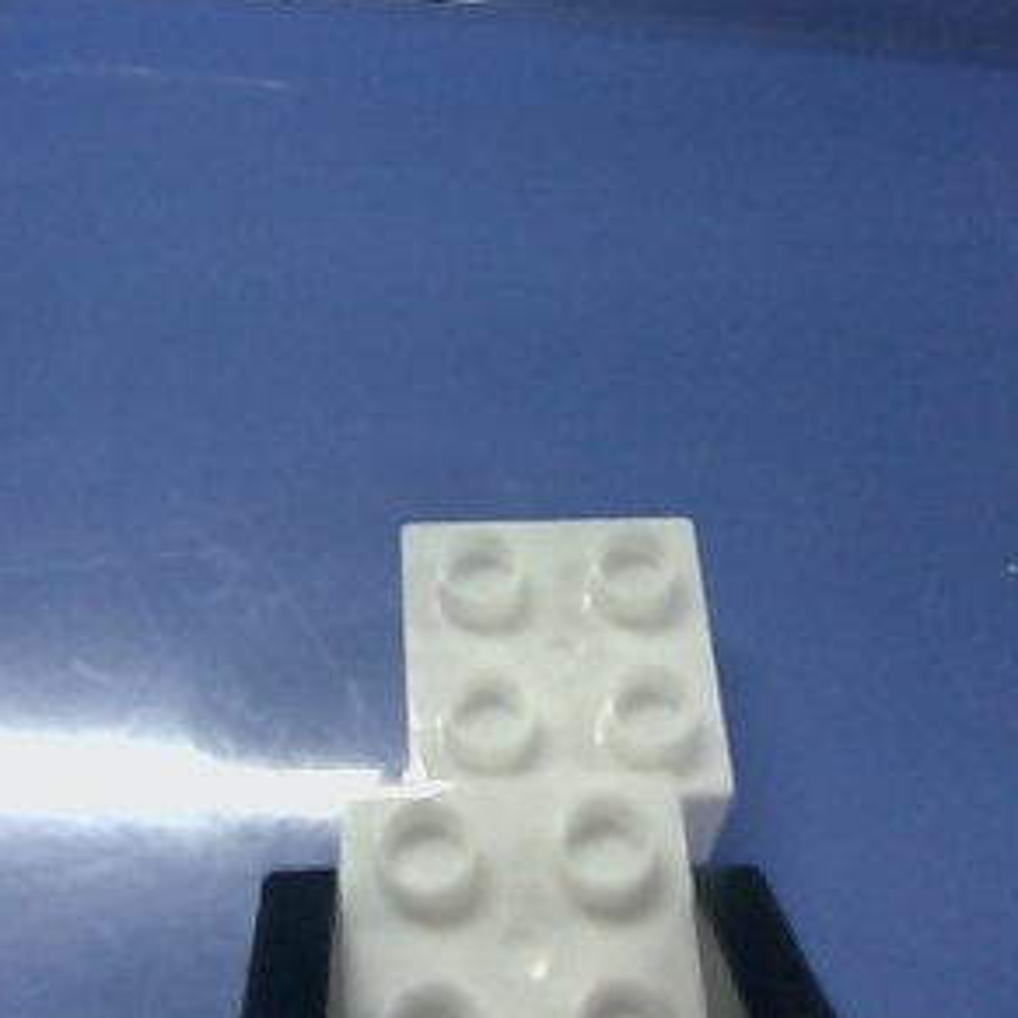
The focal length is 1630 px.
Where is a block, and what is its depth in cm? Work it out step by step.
Pixel: (561, 631)
Edge pixels: (412, 693), (716, 686)
Span in pixels = sqrt((716 - 412)^2 + (693 - 686)^2) = 304 px
True span ≈ 3.1 cm
Depth = focal length * true span / span in pixels = 1630 * 3.1 / 304 = 16.6 cm
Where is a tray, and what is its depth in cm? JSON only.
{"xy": [141, 173], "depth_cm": 23.6}
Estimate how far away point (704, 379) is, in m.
0.214
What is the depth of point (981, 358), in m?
0.216
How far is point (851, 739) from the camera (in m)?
0.184
